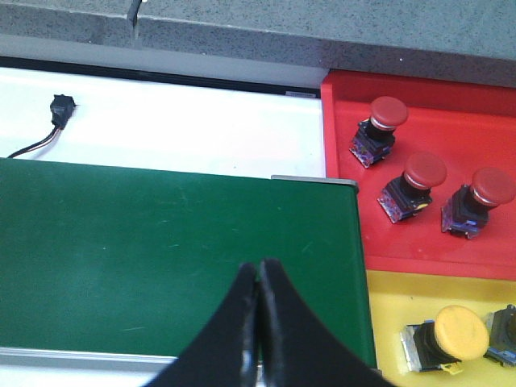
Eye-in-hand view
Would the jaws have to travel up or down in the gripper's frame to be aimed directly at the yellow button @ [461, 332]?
down
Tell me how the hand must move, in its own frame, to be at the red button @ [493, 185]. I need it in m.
0.205 metres to the right, 0.054 metres down and 0.234 metres forward
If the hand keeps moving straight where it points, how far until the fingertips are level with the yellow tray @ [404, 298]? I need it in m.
0.212 metres
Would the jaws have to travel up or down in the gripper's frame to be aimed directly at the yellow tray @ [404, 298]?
down
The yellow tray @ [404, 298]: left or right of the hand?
right
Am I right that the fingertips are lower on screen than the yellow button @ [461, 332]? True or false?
false
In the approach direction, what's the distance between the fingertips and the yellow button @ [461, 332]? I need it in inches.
5.1 inches
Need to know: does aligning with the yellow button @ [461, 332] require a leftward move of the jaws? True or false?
false
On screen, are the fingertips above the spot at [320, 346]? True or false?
true
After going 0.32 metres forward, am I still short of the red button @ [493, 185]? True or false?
false
